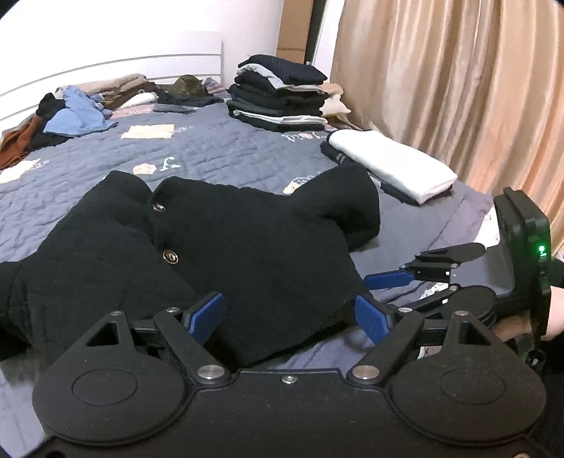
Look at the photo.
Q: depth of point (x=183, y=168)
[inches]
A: Close to 21.8 inches.
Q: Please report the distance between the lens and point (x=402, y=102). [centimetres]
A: Depth: 132.0 centimetres.
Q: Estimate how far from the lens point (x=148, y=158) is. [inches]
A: Approximately 22.9 inches.
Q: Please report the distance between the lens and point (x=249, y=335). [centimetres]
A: Roughly 22.4 centimetres.
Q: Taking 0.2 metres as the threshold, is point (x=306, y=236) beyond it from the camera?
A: yes
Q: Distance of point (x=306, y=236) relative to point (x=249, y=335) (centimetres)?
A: About 14.3 centimetres.
